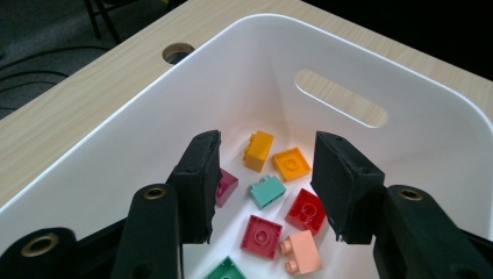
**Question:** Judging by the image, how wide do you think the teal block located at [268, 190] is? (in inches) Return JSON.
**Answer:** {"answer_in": 0.9}

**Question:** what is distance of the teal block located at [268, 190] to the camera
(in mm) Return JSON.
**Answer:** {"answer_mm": 254}

